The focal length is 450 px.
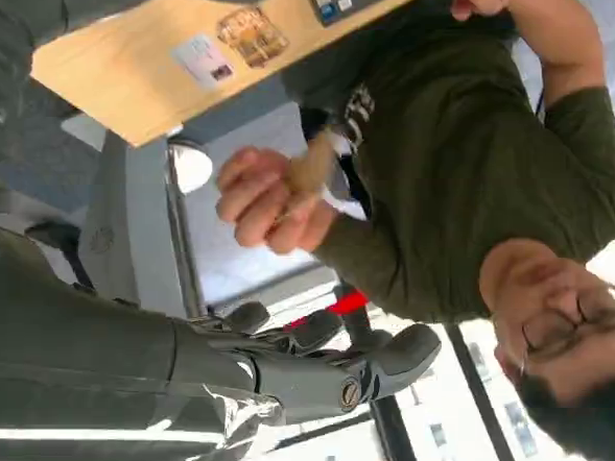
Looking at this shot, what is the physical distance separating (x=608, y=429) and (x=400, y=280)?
1.045 feet

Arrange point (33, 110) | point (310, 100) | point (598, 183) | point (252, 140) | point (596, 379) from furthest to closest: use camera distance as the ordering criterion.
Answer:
point (252, 140), point (33, 110), point (310, 100), point (598, 183), point (596, 379)

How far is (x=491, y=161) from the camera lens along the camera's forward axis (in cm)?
64.1

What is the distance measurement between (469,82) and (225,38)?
0.397 meters

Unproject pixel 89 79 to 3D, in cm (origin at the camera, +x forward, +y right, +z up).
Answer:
(57.1, -27.5, 19.0)

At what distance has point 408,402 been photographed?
269.4 centimetres

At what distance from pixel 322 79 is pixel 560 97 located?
415 mm

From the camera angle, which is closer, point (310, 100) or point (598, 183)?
point (598, 183)

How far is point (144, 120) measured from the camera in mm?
658

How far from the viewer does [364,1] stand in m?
0.584

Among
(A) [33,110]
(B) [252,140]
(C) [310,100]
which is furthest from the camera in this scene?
(B) [252,140]

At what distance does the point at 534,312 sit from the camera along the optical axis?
20.31 inches

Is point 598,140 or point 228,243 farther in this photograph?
point 228,243

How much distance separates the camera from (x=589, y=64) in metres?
0.650

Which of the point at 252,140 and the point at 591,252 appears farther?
the point at 252,140

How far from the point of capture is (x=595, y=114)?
0.639 m

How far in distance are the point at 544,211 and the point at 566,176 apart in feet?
0.206

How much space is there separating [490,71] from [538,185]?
239mm

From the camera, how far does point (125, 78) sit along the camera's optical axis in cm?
58.7

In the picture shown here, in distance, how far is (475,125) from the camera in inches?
26.63

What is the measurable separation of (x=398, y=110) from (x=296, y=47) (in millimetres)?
219

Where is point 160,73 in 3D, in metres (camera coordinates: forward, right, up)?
(0.595, -0.193, 0.207)

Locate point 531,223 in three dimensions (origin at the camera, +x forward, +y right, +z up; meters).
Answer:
(0.618, 0.312, 0.009)
